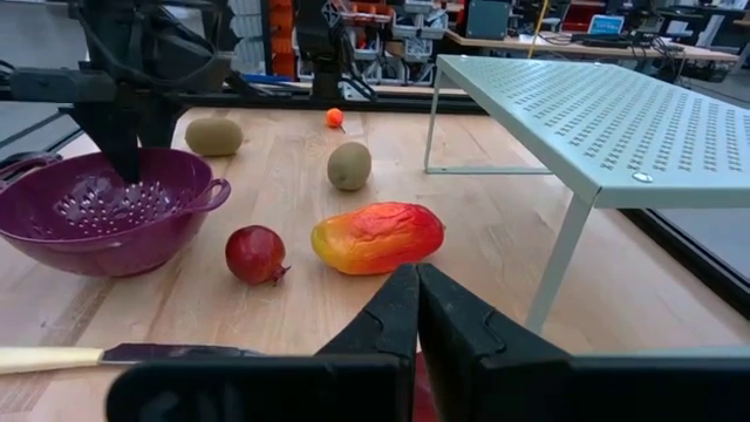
Should the end effector go left or right so it's aligned with the knife?
A: left B: right
Answer: A: left
By how much should the gripper move forward to bring its tips level with the knife?
A: 239 millimeters B: 98 millimeters C: 153 millimeters
Answer: B: 98 millimeters
